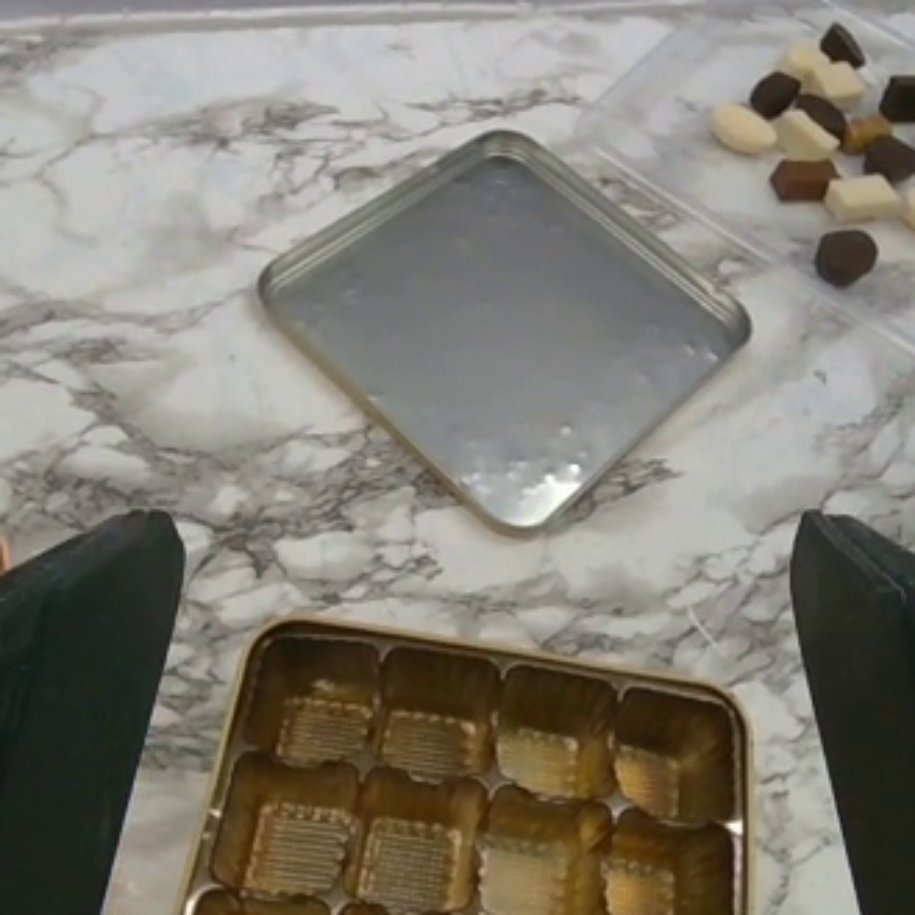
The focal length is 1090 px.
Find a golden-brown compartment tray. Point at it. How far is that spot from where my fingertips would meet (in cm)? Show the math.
Where the fingertips would meet: at (482, 541), depth ≈ 14.9 cm
Golden-brown compartment tray: at (471, 849), depth ≈ 37.0 cm
Ahead = object depth - fingertip depth = 37.0 - 14.9 = 22.1 cm
Right of the fingertips ≈ -1.4 cm
Down from the fingertips ≈ 13.3 cm
Straight-line distance = √(ahead² + right² + down²) = √(22.1² + (-1.4)² + 13.3²) = 25.8 cm
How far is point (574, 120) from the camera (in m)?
0.632
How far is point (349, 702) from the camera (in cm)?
39.6
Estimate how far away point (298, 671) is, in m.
0.390
